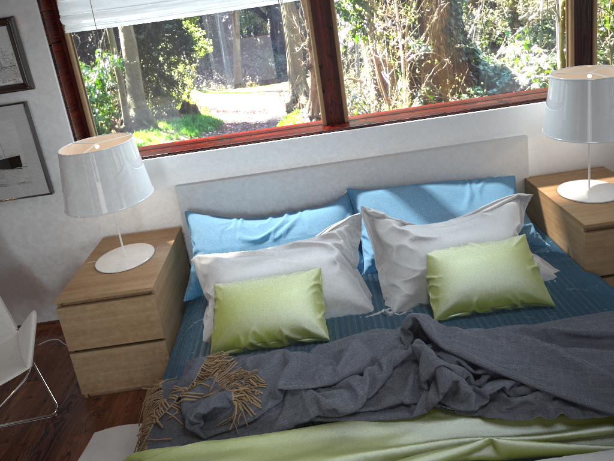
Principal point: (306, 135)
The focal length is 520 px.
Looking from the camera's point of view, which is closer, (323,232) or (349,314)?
(349,314)

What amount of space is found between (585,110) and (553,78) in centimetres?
21

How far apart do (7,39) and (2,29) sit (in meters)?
0.05

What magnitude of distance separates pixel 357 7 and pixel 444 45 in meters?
0.51

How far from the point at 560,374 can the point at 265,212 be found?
162 centimetres

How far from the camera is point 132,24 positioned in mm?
2661

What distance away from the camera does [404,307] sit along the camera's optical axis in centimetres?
217

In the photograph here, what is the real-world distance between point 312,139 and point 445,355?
134 centimetres

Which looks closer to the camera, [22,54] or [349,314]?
[349,314]

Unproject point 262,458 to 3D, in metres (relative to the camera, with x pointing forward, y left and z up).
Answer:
(1.50, 0.13, -0.92)

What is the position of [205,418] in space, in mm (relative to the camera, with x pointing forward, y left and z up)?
(1722, 334, -929)

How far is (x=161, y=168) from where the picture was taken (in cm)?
276

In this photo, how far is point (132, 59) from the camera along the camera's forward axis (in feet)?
9.01

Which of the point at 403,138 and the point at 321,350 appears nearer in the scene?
the point at 321,350

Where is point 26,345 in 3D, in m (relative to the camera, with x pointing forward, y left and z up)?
(2.19, 1.18, -0.88)

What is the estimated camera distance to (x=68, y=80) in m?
2.72

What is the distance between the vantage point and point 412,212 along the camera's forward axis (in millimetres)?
2575

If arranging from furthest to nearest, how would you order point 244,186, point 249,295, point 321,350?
point 244,186 → point 249,295 → point 321,350

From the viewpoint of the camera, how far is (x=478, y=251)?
2146 mm

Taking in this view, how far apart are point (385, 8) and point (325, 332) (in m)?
1.61

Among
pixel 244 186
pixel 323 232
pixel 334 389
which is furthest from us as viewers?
pixel 244 186

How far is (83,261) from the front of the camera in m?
2.88

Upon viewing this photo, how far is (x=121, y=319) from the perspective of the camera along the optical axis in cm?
227
